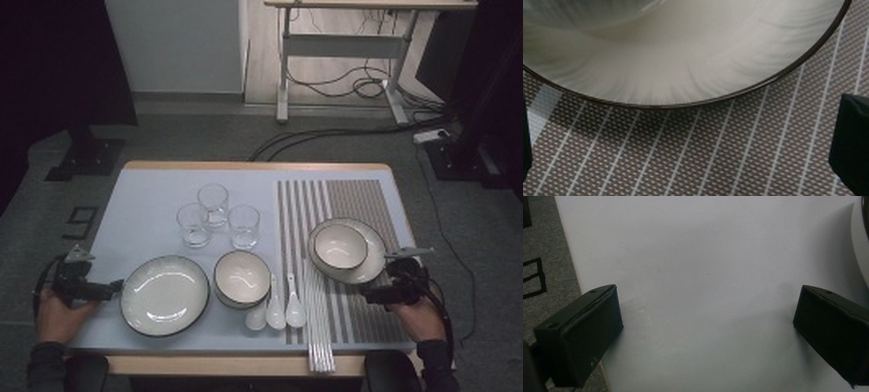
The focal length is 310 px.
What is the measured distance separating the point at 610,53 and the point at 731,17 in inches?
2.42

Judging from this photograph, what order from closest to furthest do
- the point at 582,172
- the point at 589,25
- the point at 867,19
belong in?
the point at 589,25 < the point at 582,172 < the point at 867,19

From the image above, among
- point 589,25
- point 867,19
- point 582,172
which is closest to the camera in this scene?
point 589,25

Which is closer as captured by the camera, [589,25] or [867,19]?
[589,25]

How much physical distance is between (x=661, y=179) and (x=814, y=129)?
0.236 ft

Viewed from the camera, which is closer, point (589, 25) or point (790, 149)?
point (589, 25)

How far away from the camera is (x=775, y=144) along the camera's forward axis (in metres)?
0.15

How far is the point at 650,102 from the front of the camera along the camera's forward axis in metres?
0.11

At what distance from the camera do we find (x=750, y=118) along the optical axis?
148 millimetres

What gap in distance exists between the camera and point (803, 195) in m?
0.14

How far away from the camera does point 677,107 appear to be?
112 millimetres

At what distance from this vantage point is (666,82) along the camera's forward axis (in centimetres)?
13.5

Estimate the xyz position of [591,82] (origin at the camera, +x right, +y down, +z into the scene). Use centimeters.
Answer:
(-4.3, -0.6, 12.4)

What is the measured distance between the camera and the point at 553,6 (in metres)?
0.09

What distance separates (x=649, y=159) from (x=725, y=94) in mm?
47

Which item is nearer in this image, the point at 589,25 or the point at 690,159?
the point at 589,25

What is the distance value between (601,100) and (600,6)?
0.111 ft

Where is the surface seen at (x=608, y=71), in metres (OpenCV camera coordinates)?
(-0.039, -0.012, 0.137)

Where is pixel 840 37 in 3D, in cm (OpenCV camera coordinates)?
(7.1, -3.0, 16.7)

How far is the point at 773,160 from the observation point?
14.3 centimetres

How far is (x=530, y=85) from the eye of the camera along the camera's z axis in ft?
0.46

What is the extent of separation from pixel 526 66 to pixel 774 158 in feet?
0.36

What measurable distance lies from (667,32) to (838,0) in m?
0.07
